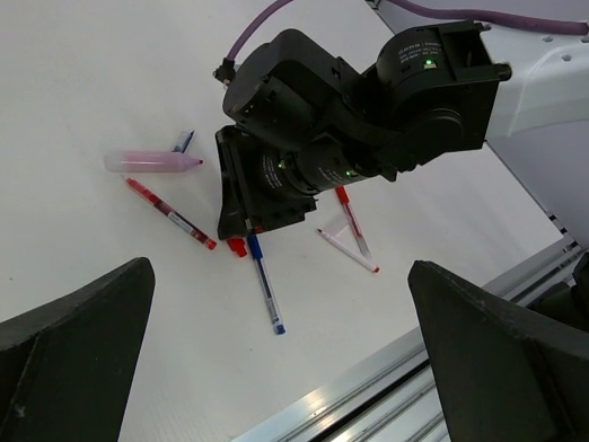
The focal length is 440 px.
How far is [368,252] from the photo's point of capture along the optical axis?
0.549m

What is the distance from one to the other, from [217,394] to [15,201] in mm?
253

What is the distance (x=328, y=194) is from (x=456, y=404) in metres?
0.469

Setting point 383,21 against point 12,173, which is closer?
point 12,173

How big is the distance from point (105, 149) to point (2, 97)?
0.115m

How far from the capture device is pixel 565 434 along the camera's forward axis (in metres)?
0.071

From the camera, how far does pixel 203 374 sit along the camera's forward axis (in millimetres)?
386

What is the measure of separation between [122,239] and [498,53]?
13.79 inches

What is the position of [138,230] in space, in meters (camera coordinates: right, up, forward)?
(-0.155, -0.009, 0.434)

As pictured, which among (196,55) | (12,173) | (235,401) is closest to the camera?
(235,401)

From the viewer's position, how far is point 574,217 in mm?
837

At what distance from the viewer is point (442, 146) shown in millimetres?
277

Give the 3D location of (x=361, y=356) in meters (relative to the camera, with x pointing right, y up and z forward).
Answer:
(0.071, -0.143, 0.465)

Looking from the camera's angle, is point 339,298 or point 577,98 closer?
point 577,98

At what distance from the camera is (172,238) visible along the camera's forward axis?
1.459ft

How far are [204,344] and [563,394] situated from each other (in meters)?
0.363

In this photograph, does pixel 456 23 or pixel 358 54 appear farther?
pixel 358 54

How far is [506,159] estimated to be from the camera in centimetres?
91.5

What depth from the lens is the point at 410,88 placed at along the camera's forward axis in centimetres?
26.3

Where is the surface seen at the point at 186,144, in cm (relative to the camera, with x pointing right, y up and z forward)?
(-12.7, 9.0, 51.8)

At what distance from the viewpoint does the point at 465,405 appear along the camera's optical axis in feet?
0.359

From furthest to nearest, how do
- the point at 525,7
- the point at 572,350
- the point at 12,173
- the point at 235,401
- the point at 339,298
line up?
the point at 525,7
the point at 339,298
the point at 12,173
the point at 235,401
the point at 572,350

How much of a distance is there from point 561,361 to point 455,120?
0.214m
